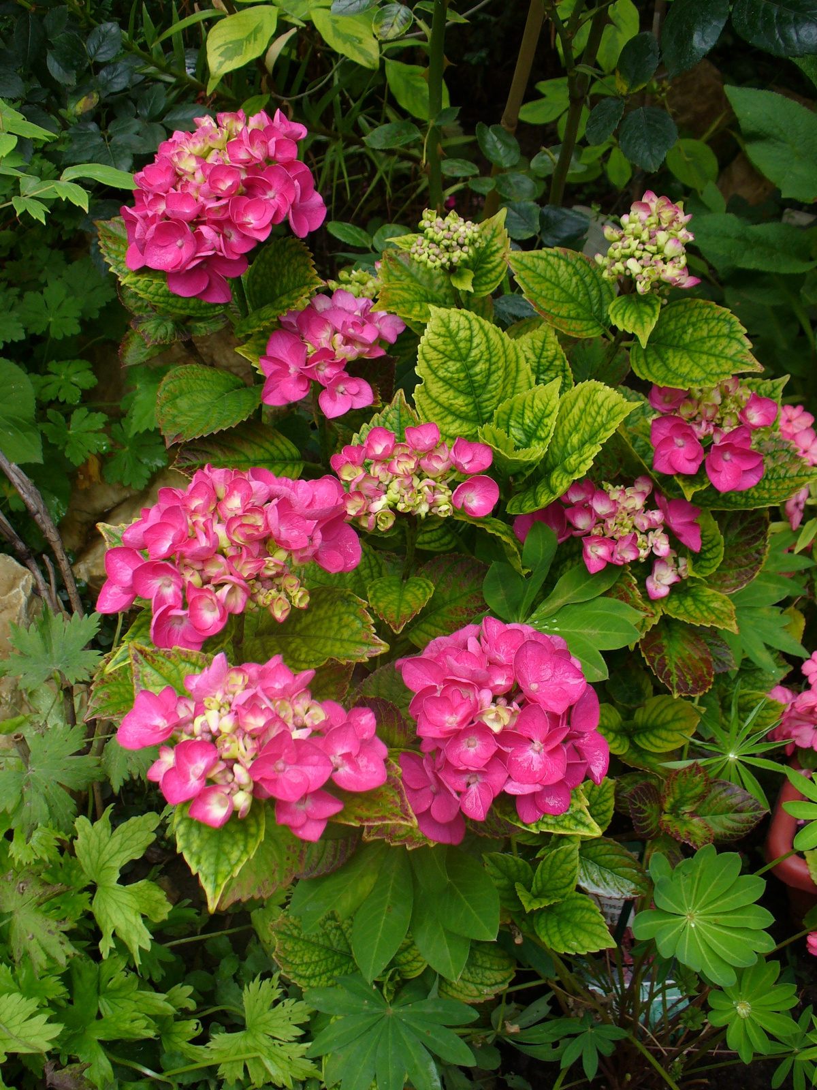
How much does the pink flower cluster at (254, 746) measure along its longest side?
I'd put the pink flower cluster at (254, 746) at 12 cm.

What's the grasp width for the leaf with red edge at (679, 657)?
It's about 5 cm across.

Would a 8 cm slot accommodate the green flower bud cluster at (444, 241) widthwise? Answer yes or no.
Yes.

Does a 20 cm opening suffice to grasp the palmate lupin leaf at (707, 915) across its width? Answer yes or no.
Yes.

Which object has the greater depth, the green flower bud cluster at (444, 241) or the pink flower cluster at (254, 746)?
The farther one is the green flower bud cluster.

